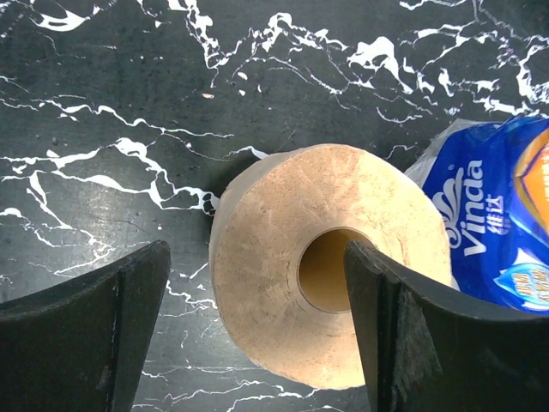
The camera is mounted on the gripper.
If this photo were rotated 180 degrees, would the blue plastic wrapper seen at (x=483, y=172) end up left of centre?
Answer: Yes.
If you cut the photo in half but wanted to keep the blue plastic wrapper seen at (x=483, y=172), which half would you throw away, right or left?
Answer: Left.
